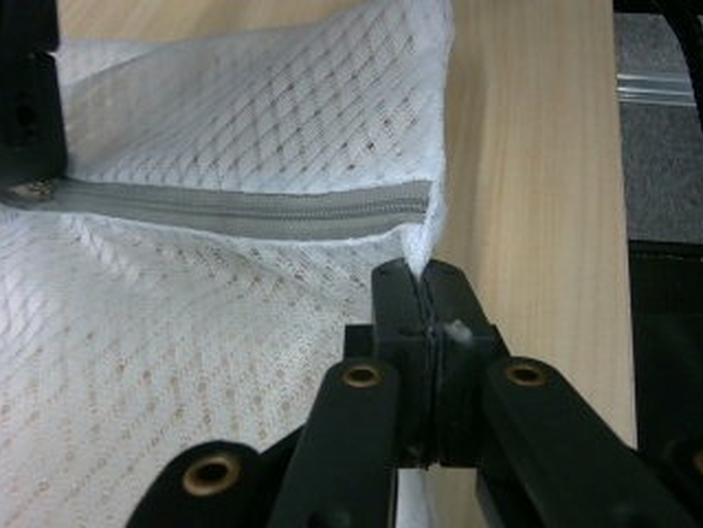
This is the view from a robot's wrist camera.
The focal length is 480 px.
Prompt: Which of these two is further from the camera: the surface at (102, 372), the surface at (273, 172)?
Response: surface at (273, 172)

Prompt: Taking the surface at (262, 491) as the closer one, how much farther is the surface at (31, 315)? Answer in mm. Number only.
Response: 86

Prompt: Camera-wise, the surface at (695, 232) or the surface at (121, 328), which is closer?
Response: surface at (121, 328)

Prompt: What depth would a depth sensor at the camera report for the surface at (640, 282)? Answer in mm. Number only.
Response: 237

